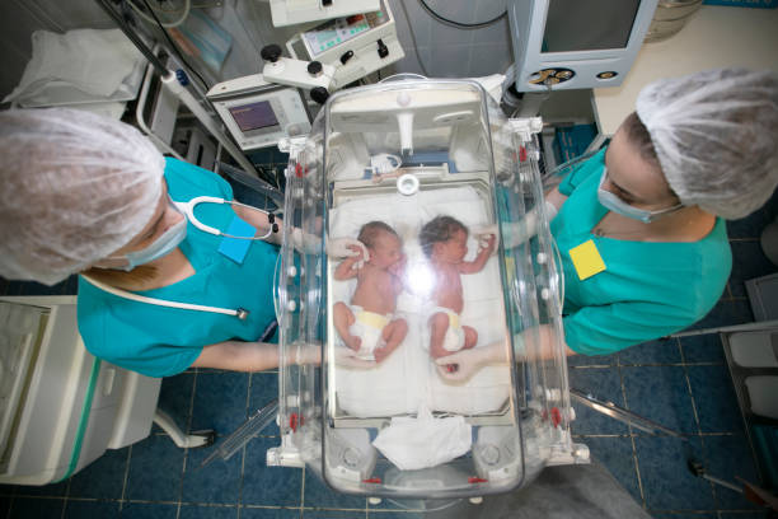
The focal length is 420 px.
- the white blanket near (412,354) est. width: 0.486 m
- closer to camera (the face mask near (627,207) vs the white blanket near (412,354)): the face mask
